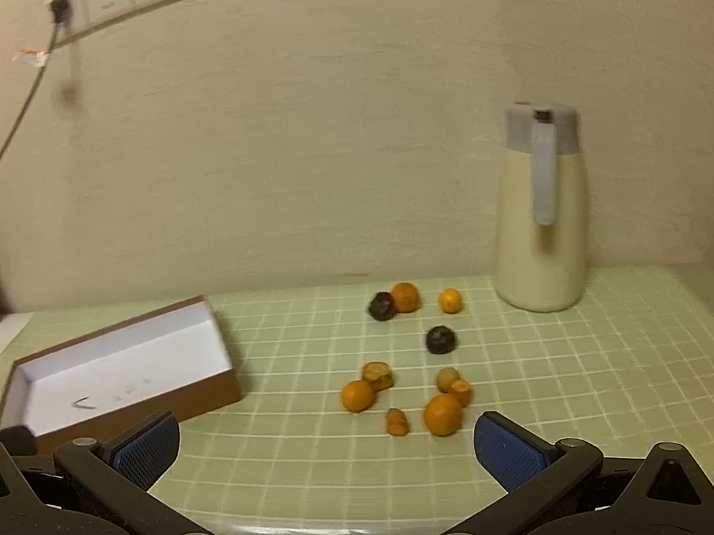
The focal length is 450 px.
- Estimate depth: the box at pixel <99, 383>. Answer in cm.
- About 57.6 cm.
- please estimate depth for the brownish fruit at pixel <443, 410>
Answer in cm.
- About 41.4 cm.
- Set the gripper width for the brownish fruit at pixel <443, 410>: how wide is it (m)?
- About 0.038 m.
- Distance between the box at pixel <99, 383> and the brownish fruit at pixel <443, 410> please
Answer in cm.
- About 46.2 cm.
